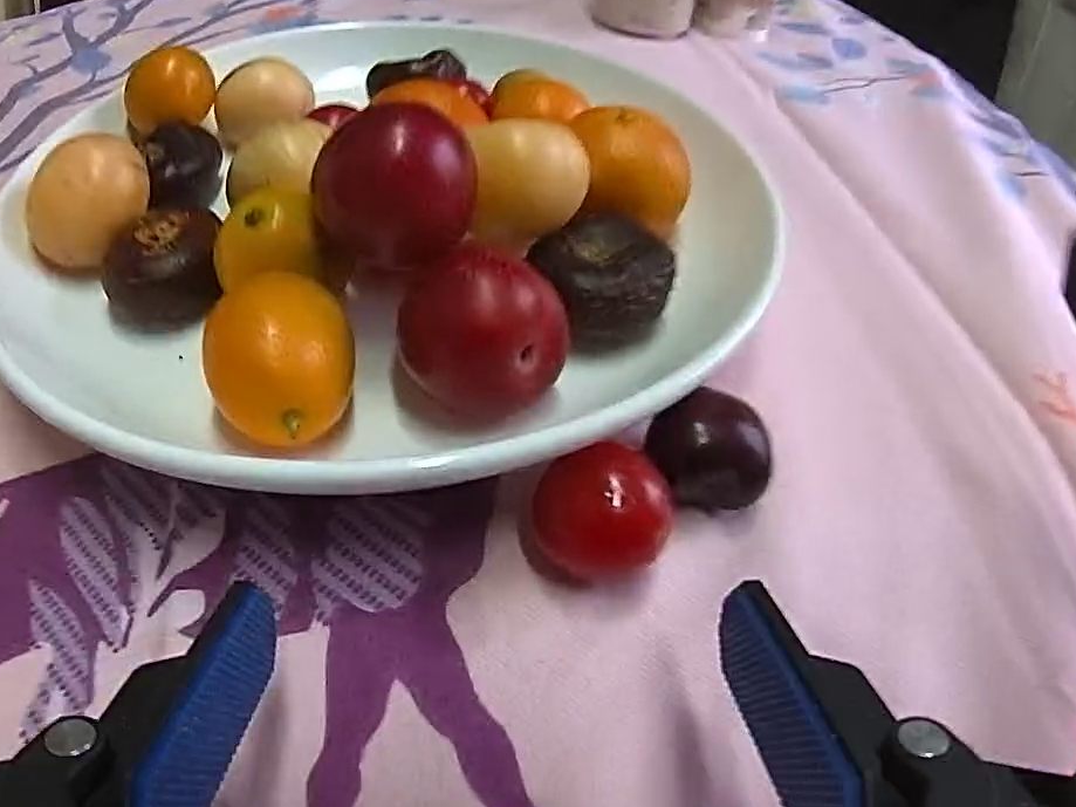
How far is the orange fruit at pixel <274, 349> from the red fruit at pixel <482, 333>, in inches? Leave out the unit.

1.7

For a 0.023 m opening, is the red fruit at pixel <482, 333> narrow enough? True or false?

False

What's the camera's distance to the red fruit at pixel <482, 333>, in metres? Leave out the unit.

0.153

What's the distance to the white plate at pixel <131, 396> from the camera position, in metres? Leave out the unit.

0.172

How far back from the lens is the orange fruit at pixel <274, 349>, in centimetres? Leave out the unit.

14.6

